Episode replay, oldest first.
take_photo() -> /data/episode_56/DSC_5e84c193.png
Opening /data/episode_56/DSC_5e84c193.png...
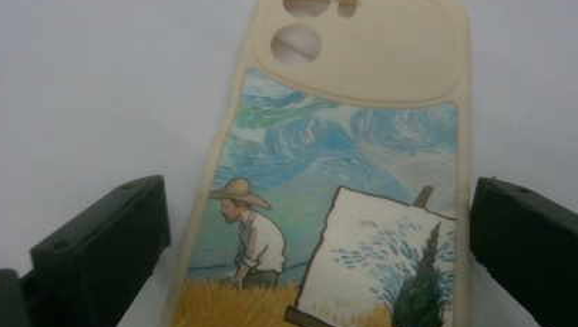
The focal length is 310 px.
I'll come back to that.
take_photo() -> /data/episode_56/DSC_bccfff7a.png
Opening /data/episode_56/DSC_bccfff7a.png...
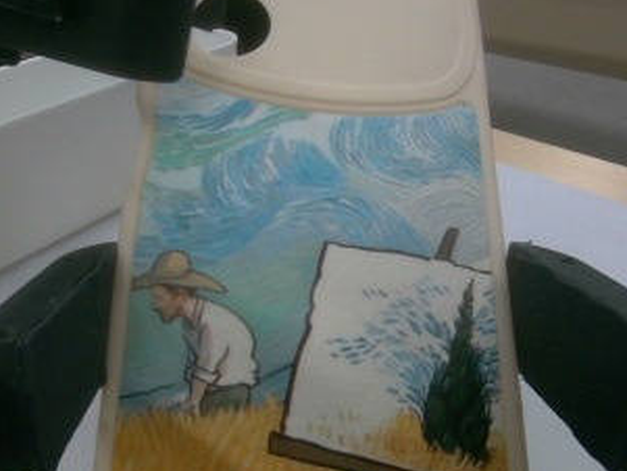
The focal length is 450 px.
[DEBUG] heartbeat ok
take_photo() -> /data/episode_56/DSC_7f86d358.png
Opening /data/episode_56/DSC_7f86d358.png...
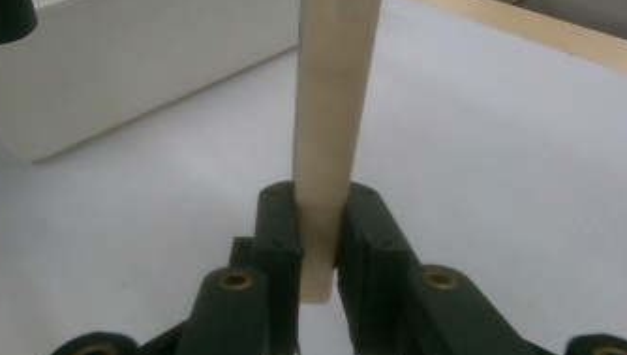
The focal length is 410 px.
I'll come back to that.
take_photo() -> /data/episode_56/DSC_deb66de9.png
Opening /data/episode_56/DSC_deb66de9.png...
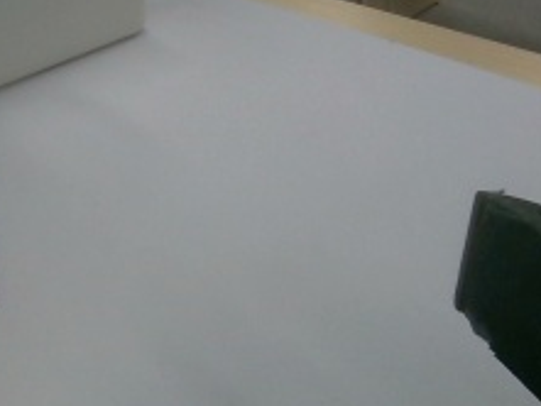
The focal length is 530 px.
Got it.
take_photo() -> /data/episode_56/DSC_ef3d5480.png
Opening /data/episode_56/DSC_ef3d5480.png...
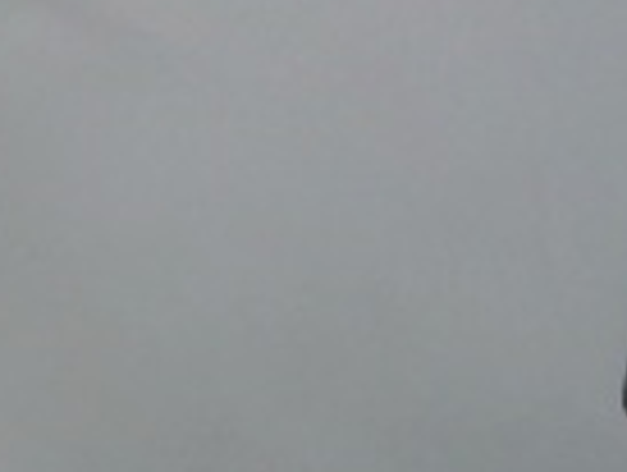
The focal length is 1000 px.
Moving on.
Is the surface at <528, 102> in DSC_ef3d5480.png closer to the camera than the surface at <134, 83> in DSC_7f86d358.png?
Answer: No
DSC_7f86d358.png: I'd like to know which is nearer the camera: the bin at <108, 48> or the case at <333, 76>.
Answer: case
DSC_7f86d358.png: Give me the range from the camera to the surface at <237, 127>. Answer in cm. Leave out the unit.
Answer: 28.4
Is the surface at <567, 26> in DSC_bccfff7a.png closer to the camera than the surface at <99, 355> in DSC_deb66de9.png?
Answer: No
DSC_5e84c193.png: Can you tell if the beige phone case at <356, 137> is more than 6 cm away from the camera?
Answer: Yes
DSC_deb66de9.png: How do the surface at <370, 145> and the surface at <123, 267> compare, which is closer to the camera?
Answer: surface at <123, 267>
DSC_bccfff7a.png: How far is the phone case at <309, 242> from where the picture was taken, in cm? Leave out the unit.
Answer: 7.6
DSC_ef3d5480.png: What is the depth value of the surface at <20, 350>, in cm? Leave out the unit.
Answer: 23.7
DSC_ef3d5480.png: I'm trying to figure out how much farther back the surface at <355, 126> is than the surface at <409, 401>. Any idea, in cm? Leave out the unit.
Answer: 7.5
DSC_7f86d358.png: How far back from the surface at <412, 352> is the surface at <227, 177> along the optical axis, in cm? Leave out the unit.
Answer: 17.9
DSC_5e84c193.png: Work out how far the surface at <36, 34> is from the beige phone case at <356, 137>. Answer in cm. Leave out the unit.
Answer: 14.0
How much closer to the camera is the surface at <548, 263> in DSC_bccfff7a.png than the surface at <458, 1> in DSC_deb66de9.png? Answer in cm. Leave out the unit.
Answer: 223.9
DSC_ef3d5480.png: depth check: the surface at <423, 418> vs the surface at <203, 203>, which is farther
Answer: surface at <203, 203>
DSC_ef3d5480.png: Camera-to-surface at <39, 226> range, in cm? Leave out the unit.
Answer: 26.9
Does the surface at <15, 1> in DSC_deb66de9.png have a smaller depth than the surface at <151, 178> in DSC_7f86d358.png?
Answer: No
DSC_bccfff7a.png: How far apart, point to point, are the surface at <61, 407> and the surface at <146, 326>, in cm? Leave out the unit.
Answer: 1.7
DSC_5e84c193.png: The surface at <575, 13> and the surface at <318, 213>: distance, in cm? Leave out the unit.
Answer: 13.7
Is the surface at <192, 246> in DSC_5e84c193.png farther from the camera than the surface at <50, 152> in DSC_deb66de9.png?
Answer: No
